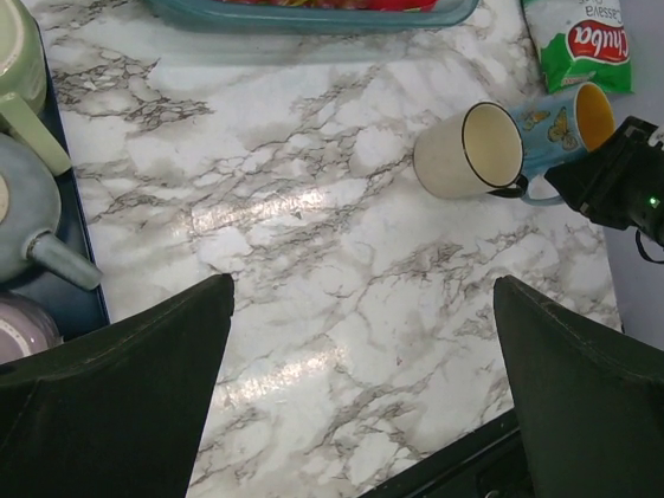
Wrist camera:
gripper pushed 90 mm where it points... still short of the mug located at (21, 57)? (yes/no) Yes.
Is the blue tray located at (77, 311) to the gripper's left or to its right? Confirmed: left.
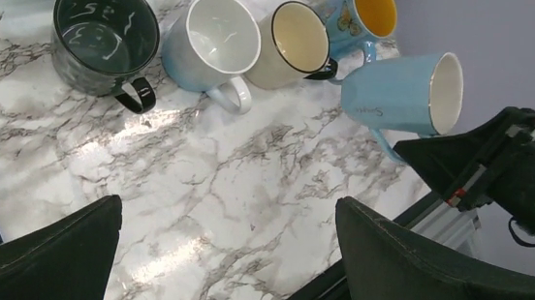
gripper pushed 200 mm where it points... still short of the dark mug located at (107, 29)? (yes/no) Yes.
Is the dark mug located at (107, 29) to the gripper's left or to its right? Confirmed: left.
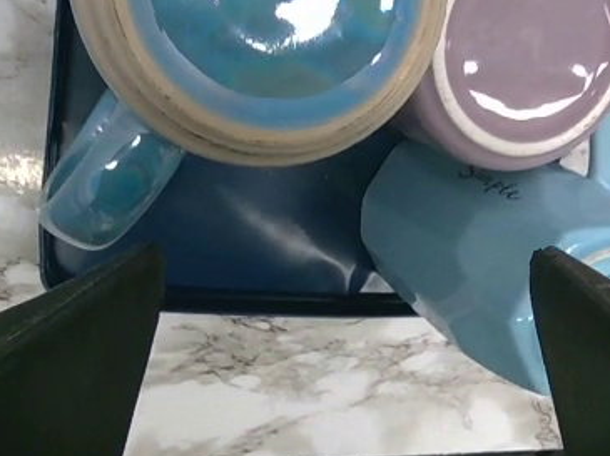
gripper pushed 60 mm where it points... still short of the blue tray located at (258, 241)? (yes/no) Yes.
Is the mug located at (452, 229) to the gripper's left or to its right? Confirmed: right.
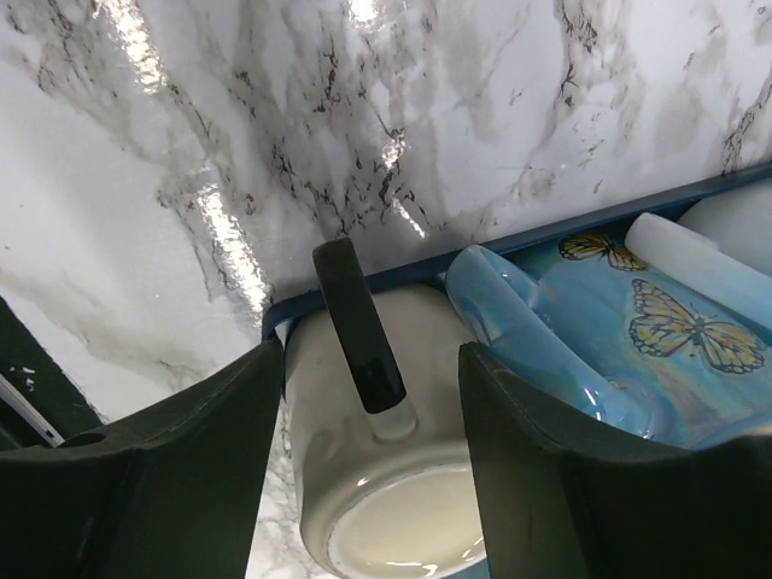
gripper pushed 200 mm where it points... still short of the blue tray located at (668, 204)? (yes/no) No.
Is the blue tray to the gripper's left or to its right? Confirmed: right.
